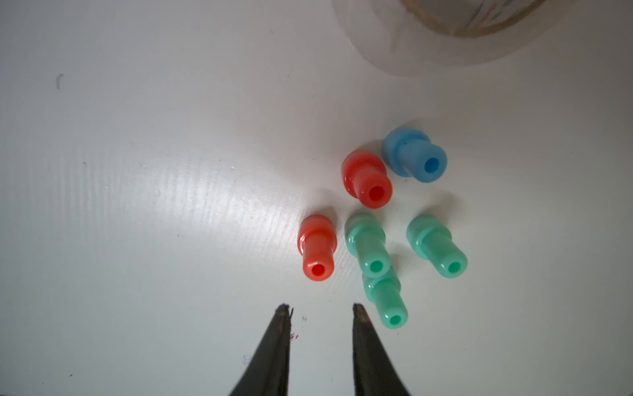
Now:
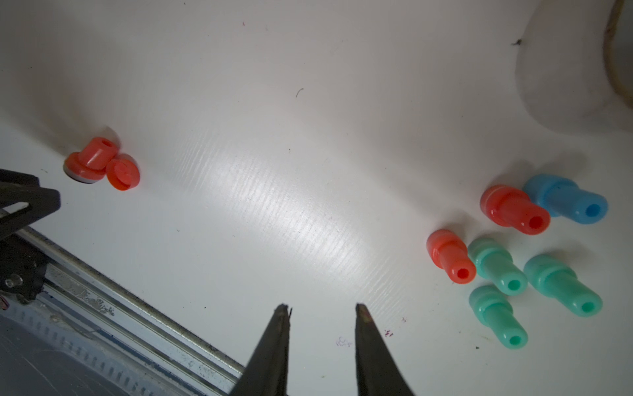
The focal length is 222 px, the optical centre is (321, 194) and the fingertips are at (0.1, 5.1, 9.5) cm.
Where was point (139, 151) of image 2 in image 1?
out of view
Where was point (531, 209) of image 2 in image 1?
[371, 179]
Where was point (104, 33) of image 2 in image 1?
out of view
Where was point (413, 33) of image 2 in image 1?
out of view
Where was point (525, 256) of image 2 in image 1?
[404, 220]
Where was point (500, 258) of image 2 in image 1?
[367, 237]
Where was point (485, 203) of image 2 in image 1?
[342, 176]
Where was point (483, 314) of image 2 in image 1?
[371, 294]
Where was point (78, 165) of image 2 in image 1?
out of view
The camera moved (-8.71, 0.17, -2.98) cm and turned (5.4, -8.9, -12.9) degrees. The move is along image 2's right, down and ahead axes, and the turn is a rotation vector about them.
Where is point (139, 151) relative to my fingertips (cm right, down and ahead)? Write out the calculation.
Match in image 1: out of view, so can't triangulate
Depth ≈ 19.4 cm
Right of the camera ≈ -16.0 cm
Down from the camera ≈ -3.4 cm
Offset = (right, down, depth) - fingertips = (-16.0, -3.4, 19.4) - (0.1, 5.1, 9.5) = (-16.1, -8.5, 9.9) cm
Between the fingers? no
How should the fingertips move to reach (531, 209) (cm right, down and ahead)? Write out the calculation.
Match in image 1: (371, 179)
Lens distortion: small
With the camera's turn undone = (371, 179) rotated by (-5.4, 8.9, 12.9) degrees = (408, 216)
Shift in x = 408 - 531 = -123 px
Pixels from centre = 408 - 321 = 87 px
Depth = (focal length · move right - pixels from centre · move ahead) / shift = (222 · (-8.71) - 87 · (-2.98)) / (-123) = (-1933.62 - (-259.26)) / (-123) = -1674.36 / (-123) = 13.6 cm
Right of the camera = (x - centre x) · depth / focal length = (531 - 321) · 13.6 / 222 = 12.9 cm
Down from the camera = (y - centre y) · depth / focal length = (209 - 194) · 13.6 / 222 = 0.9 cm
Offset = (right, down, depth) - fingertips = (12.9, 0.9, 13.6) - (0.1, 5.1, 9.5) = (12.8, -4.2, 4.1) cm
Between the fingers? no
